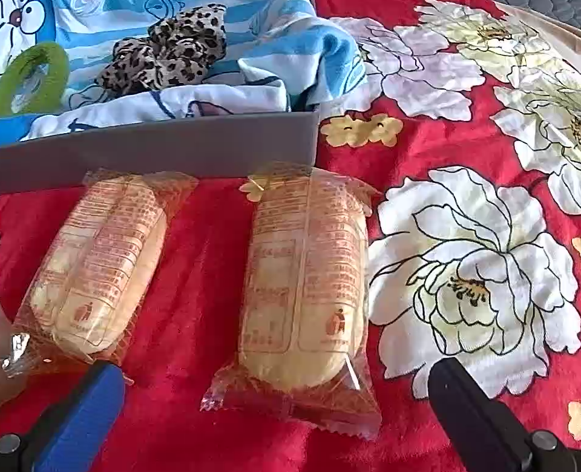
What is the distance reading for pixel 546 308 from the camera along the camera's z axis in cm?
12.8

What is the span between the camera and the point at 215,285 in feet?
0.455

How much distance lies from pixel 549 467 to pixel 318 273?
0.088 metres

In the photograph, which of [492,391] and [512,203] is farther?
[512,203]

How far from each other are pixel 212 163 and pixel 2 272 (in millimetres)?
121

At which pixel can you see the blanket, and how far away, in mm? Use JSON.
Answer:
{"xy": [494, 256], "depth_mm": 143}

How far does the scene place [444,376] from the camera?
9.1 cm

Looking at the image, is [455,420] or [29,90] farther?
[29,90]

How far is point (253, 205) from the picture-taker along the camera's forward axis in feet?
0.544

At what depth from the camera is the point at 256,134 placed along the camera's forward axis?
15.7 centimetres

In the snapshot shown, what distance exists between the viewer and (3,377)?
0.345 ft

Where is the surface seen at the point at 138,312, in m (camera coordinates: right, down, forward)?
(-0.057, 0.028, 0.130)

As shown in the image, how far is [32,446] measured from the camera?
2.24 inches

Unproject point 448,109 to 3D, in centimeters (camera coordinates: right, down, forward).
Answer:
(9.5, -7.7, 20.0)

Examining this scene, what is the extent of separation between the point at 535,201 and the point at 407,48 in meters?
0.160

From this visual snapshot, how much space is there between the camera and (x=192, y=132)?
0.155m

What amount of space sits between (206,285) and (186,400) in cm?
4.5

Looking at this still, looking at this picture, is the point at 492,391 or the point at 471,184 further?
the point at 471,184
